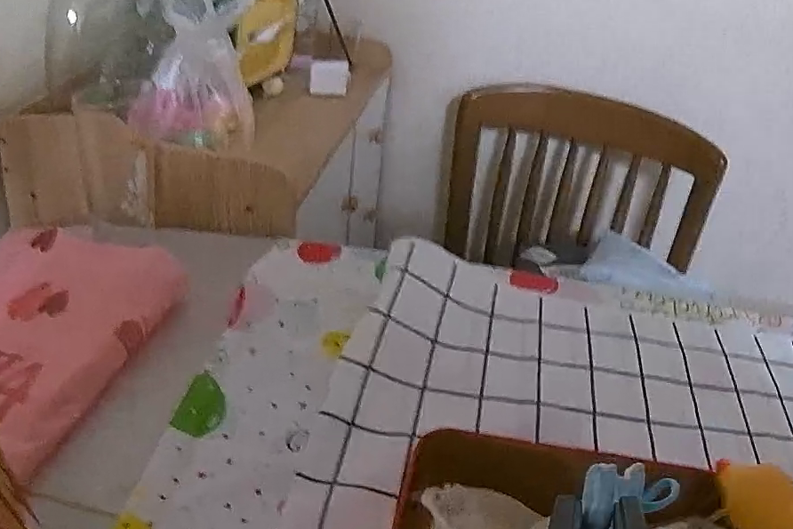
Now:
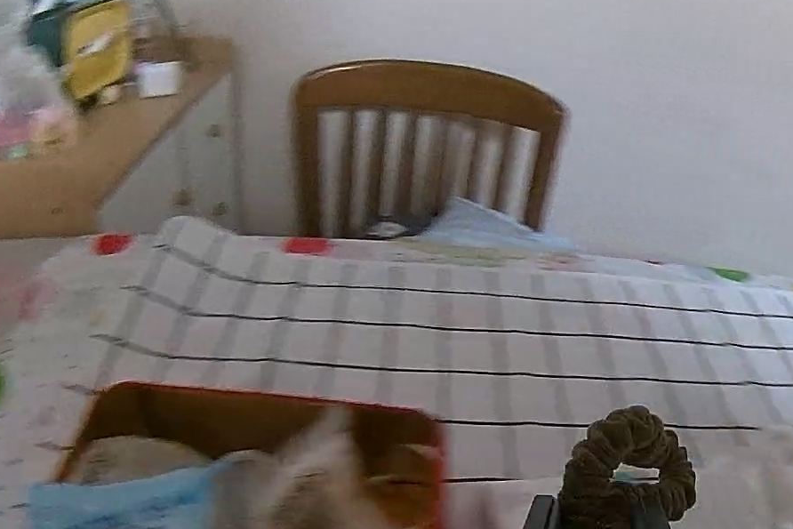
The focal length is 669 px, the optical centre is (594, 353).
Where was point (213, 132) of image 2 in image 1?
[373, 138]
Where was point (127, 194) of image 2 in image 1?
[315, 198]
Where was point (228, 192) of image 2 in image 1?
[376, 198]
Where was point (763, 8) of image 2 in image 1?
out of view
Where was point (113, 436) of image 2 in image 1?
[426, 482]
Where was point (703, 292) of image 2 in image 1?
out of view
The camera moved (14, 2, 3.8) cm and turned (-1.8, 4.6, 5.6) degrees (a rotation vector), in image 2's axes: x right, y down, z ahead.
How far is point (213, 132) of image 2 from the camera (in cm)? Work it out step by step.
In image 1: (373, 138)
Lens distortion: too large to triangulate
Depth ≈ 87.7 cm
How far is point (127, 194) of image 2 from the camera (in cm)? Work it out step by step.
In image 1: (315, 198)
Lens distortion: too large to triangulate
Depth ≈ 56.5 cm
